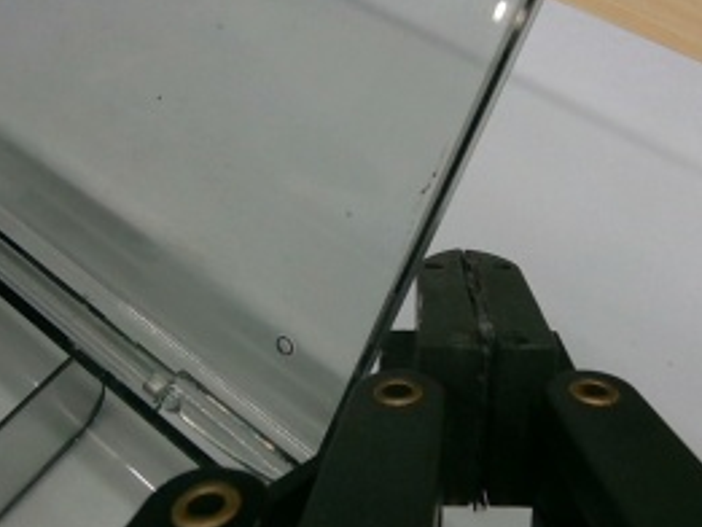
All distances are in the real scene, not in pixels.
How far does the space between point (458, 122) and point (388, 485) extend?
15.3 centimetres

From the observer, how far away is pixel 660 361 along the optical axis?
0.483 ft

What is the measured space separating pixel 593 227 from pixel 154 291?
0.126 meters

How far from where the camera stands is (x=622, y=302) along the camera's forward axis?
15.6cm

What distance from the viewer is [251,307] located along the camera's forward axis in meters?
0.160

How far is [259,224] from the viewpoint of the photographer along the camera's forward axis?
0.569 ft

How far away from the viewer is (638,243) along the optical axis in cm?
16.5

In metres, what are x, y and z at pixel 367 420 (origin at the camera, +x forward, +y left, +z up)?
(0.066, -0.002, -0.018)

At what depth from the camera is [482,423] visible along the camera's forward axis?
0.078 m

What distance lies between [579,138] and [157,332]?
0.461 feet

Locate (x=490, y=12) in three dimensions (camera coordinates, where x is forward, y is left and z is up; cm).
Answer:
(21.6, -5.3, 9.5)

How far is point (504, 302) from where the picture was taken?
0.287ft

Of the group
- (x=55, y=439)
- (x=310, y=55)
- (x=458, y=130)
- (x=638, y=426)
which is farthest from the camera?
(x=310, y=55)

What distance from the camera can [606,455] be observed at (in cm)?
5.9

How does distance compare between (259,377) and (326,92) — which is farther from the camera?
(326,92)

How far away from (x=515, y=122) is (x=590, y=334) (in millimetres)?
77

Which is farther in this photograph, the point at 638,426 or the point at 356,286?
the point at 356,286

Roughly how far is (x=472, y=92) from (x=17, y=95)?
150 mm

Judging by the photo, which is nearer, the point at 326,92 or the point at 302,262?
the point at 302,262

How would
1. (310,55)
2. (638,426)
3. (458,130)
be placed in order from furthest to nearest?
1. (310,55)
2. (458,130)
3. (638,426)

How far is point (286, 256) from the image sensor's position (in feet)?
0.550

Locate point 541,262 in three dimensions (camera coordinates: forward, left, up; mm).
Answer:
(164, -55, 0)

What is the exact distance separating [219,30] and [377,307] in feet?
0.411
